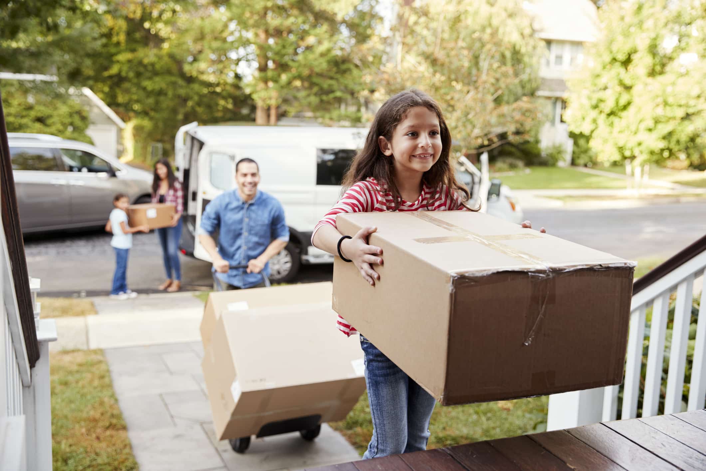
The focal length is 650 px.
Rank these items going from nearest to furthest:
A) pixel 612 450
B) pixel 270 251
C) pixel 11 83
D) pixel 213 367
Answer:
1. pixel 612 450
2. pixel 213 367
3. pixel 270 251
4. pixel 11 83

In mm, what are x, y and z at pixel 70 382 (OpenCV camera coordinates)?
(-2087, 1081, 4820)

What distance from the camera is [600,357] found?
5.28ft

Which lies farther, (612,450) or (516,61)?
(516,61)

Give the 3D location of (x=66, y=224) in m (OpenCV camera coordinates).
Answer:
(-4.74, -0.19, 10.81)

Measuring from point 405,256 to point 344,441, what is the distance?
8.86 feet

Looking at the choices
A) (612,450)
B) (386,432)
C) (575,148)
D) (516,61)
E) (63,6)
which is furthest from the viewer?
(575,148)

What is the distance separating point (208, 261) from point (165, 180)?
1.54 metres

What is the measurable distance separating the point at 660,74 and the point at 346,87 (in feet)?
29.8

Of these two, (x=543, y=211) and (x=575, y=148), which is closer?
(x=543, y=211)

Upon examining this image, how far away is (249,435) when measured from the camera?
11.6ft

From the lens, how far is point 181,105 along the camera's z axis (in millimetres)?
23375

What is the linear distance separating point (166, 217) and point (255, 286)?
3567 millimetres

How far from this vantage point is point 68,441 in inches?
151

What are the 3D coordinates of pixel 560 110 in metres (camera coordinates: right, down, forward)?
(10.69, -6.44, 33.69)

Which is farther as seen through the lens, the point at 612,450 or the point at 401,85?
the point at 401,85

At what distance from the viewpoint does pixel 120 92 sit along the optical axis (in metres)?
23.7

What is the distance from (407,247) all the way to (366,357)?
67 cm

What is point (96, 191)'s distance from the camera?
431 inches

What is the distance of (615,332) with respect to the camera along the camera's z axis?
1604 mm

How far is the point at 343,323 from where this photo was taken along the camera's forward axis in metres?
2.19

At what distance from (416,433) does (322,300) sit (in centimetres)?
143

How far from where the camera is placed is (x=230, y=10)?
1880 centimetres
